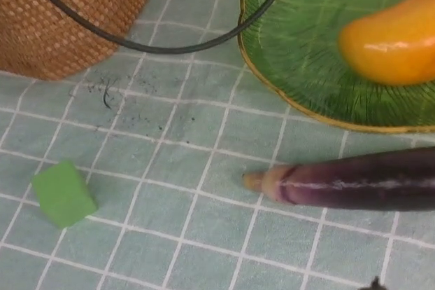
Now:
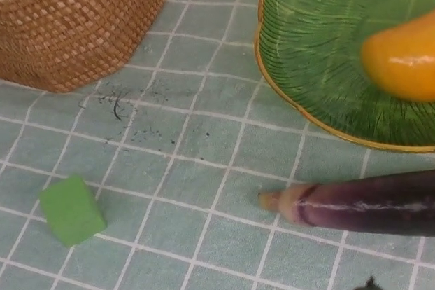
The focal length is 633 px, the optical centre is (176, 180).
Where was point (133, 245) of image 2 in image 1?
[123, 226]
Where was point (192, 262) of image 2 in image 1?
[180, 240]
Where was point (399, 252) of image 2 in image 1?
[375, 227]
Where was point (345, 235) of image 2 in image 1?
[324, 212]
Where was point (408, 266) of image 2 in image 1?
[383, 240]
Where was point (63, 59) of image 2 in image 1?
[54, 48]
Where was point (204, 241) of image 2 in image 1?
[191, 220]
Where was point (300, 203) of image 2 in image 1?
[282, 183]
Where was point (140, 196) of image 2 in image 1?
[129, 179]
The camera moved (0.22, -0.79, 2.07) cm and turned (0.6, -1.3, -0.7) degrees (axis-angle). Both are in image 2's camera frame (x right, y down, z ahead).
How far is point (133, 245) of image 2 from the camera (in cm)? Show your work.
In image 1: (123, 226)
Lens distortion: small
With the camera's turn undone = (123, 226) rotated by (-0.6, 1.3, 0.7) degrees = (137, 232)
Shift in y = 232 - 245 = -13 px
Pixels from centre = 232 - 180 = 52 px
Depth = (focal length × move down - pixels from centre × move ahead) / shift = (633 × (-0.79) - 52 × 2.07) / (-13) = (-500.07 - 107.64) / (-13) = -607.71 / (-13) = 46.7 cm
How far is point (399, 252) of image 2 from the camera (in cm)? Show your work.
In image 1: (375, 227)
Lens distortion: small
With the camera's turn undone = (375, 227) rotated by (-0.6, 1.3, 0.7) degrees = (390, 237)
Shift in y = 237 - 252 = -15 px
Pixels from centre = 237 - 180 = 57 px
Depth = (focal length × move down - pixels from centre × move ahead) / shift = (633 × (-0.79) - 57 × 2.07) / (-15) = (-500.07 - 117.99) / (-15) = -618.06 / (-15) = 41.2 cm
